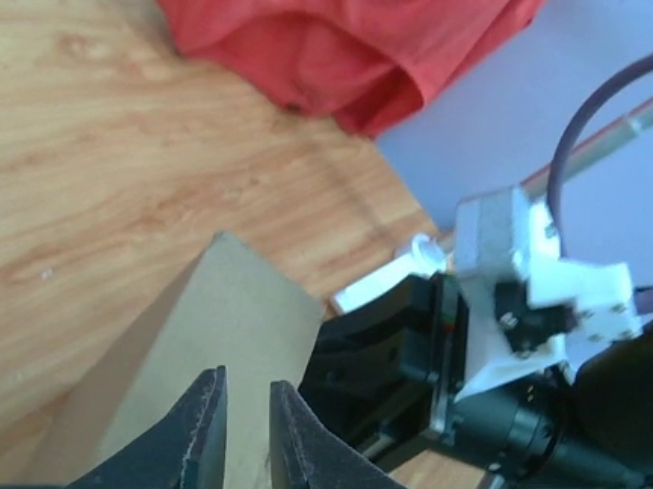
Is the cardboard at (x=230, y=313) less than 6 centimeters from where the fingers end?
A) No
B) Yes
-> A
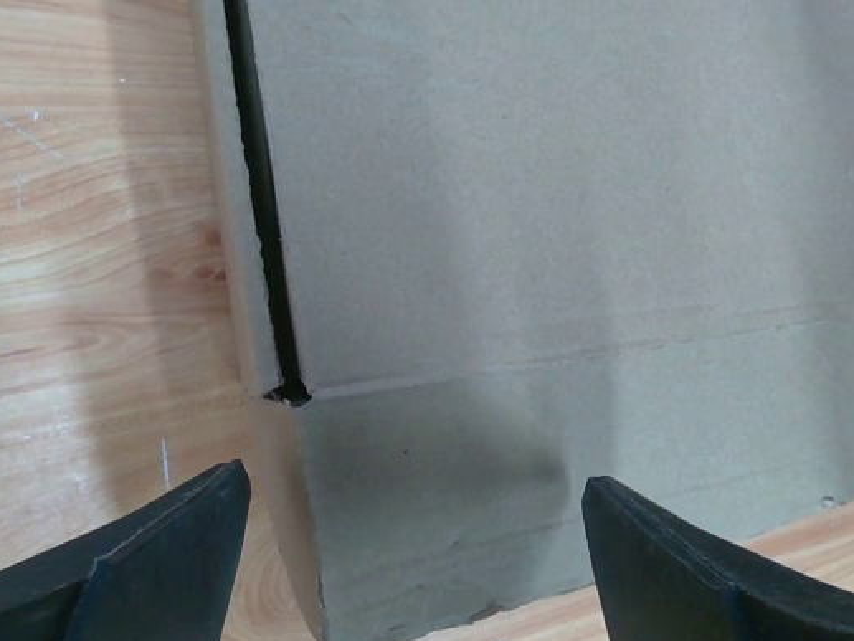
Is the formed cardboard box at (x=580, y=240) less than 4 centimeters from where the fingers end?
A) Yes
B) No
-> B
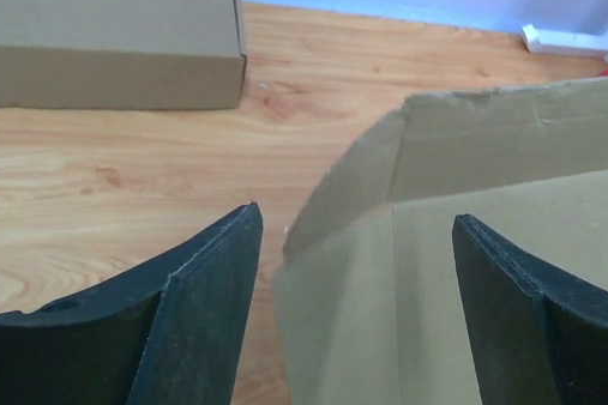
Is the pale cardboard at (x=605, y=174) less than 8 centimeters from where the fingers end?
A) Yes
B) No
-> B
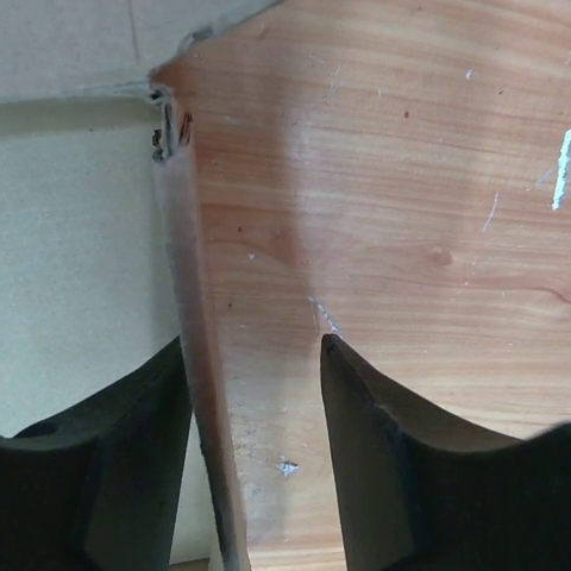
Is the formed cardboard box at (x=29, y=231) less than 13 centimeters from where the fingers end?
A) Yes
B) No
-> A
